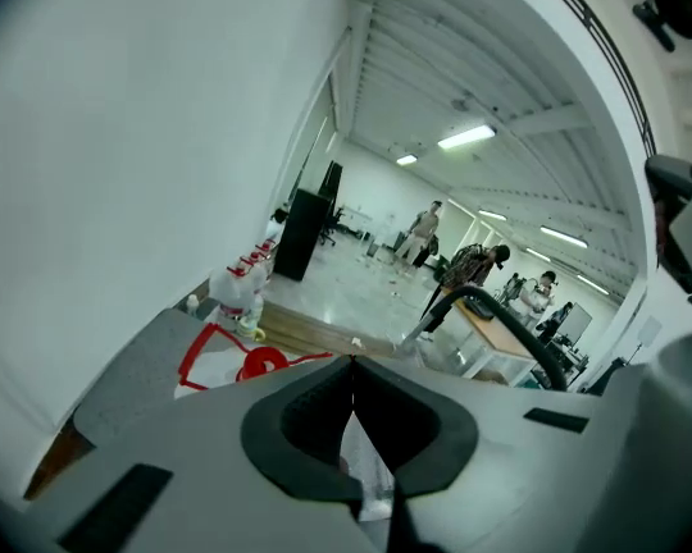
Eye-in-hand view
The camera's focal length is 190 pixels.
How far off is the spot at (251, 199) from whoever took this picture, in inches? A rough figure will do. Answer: approx. 49 in
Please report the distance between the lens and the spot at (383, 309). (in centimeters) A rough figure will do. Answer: approx. 264 cm
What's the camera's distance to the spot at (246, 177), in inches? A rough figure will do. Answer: approx. 40 in
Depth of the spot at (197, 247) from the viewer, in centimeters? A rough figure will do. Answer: approx. 84 cm
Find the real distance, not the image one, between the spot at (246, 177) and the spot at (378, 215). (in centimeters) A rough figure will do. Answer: approx. 427 cm
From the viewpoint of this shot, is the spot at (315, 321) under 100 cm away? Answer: no
